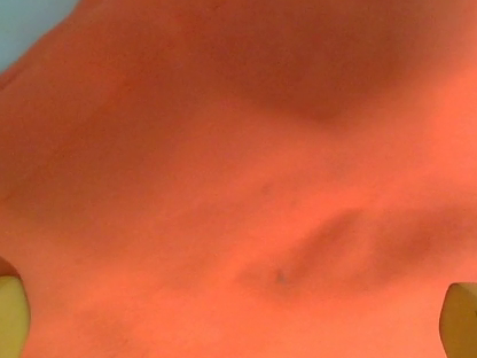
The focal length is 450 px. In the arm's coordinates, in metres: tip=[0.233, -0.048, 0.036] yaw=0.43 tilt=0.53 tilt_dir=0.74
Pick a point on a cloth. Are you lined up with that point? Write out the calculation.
Cloth: at (315, 108)
Where the gripper would land: (195, 257)
Offset right in the picture ≈ 0.032 m
Offset up in the picture ≈ 0.035 m
Picture right, in the arm's axes = (cos(yaw), sin(yaw)) = (cos(0.43), sin(0.43)) = (0.909, 0.417)
Picture up, in the arm's axes = (-sin(yaw), cos(yaw)) = (-0.417, 0.909)
Move = offset right × picture right + offset up × picture up = 0.032 × (0.909, 0.417) + 0.035 × (-0.417, 0.909) = (0.014, 0.045) m
Goal = tip + move = (0.233, -0.048) + (0.014, 0.045) = (0.247, -0.003) m
Distance to move = √(0.014² + 0.045²) = 0.047 m
Lined up (within 0.02 m)? 0.047 ≥ 0.02, so no
